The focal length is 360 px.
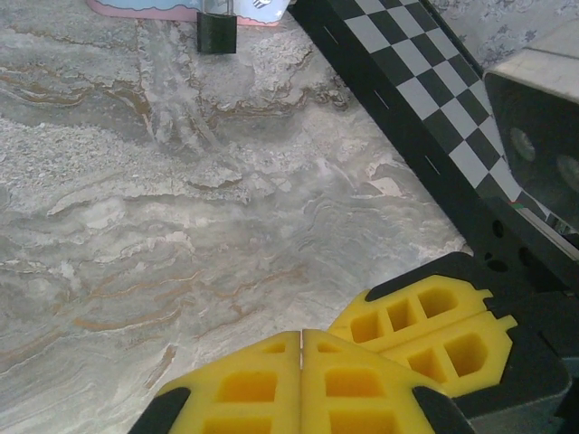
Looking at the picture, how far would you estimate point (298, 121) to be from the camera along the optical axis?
308mm

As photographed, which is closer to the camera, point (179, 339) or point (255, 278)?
point (179, 339)

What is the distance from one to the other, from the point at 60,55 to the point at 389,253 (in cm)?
27.9

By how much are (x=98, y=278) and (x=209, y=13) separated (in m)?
0.211

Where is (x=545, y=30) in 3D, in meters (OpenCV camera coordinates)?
(0.319, -0.238, 0.446)

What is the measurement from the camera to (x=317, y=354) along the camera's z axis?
0.075m

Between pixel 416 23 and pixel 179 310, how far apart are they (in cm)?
39.0

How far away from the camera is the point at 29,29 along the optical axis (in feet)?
0.741

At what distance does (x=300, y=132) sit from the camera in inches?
11.98

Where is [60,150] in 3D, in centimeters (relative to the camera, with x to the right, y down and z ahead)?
(-13.7, -3.9, 20.6)

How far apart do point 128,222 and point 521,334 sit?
19.8cm

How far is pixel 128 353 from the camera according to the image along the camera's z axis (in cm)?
18.4

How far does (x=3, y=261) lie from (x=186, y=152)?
0.395ft

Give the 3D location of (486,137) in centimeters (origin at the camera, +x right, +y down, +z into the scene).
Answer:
(20.2, -8.4, 37.0)

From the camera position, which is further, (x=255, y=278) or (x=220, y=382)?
(x=255, y=278)

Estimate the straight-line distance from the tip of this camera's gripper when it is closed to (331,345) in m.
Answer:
0.016

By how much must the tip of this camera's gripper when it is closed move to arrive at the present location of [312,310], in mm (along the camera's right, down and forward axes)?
(12, 29, 152)

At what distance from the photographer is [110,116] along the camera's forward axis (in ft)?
0.752

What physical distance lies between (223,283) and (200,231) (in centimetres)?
3.6

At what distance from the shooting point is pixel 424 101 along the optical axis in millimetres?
339

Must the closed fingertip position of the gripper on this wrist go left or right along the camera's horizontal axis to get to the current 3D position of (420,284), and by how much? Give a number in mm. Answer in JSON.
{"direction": "right", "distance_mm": 41}

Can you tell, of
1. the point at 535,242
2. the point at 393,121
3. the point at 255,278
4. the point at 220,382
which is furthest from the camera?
the point at 393,121

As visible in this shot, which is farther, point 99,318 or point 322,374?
point 99,318

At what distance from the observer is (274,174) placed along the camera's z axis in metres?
0.274

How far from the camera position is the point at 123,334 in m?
0.186

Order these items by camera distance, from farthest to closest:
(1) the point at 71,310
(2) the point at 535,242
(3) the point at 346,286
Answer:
(3) the point at 346,286, (1) the point at 71,310, (2) the point at 535,242

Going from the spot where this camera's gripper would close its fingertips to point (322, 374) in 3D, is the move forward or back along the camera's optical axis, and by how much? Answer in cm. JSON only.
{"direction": "back", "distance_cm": 2.5}
